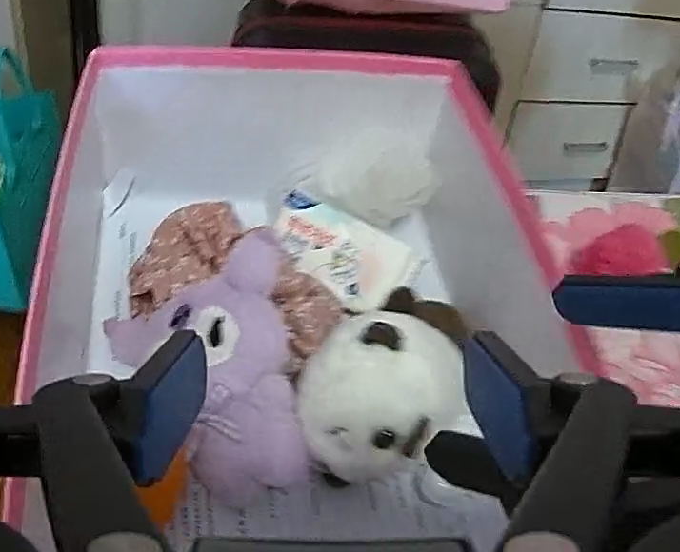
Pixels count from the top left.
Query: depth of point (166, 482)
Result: 28.4 cm.
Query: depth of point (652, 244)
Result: 41.3 cm.
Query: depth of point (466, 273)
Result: 37.0 cm.
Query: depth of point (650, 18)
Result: 109.6 cm.
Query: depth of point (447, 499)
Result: 31.5 cm.
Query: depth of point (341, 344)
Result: 29.2 cm.
